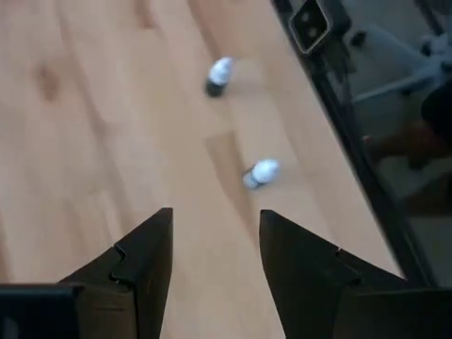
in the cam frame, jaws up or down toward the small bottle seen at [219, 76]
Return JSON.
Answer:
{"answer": "up"}
